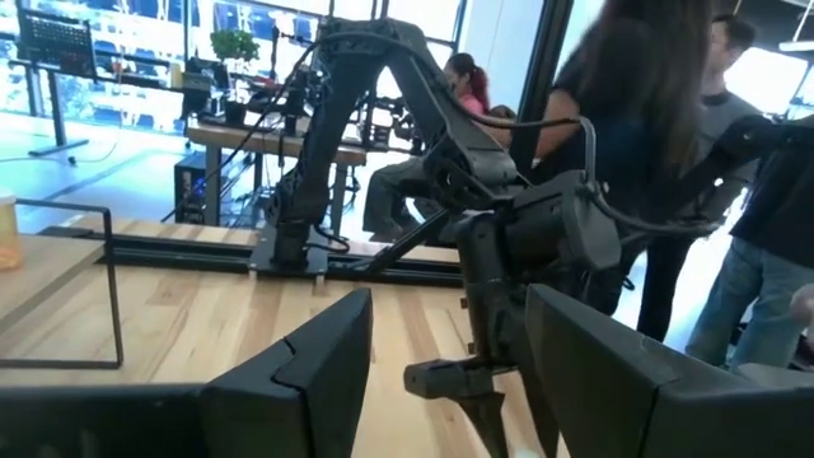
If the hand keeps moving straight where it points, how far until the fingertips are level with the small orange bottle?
20.0cm
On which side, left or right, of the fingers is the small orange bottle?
Left
